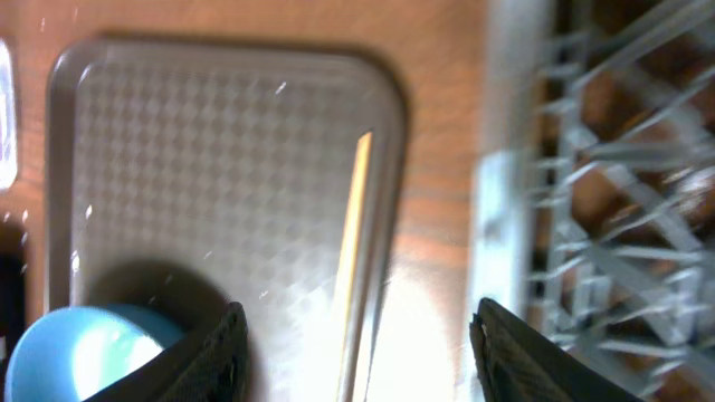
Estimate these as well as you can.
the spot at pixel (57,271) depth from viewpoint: 334 mm.
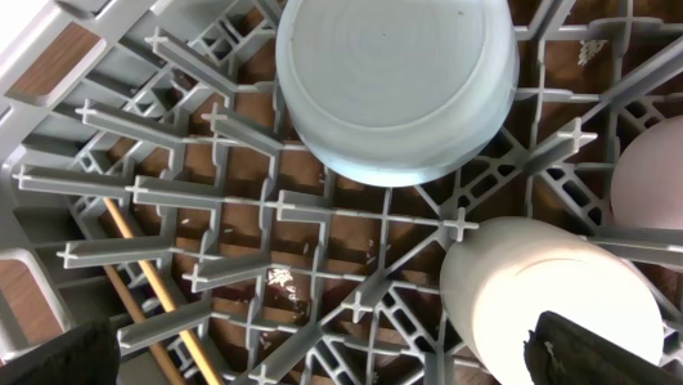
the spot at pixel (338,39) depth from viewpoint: 176 mm.
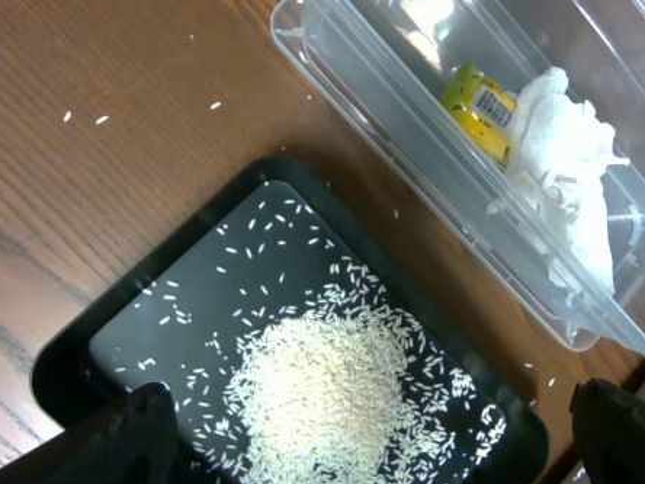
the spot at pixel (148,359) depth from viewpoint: 300 mm.
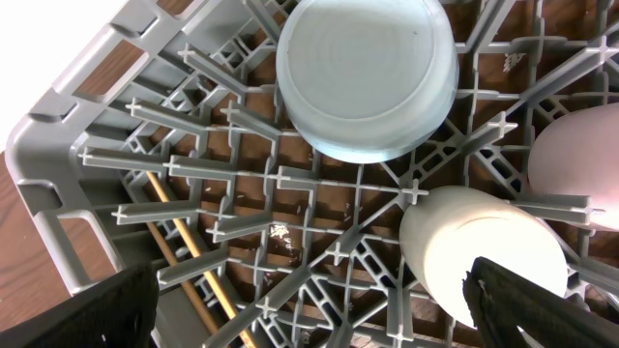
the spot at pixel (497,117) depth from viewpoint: 153 mm.
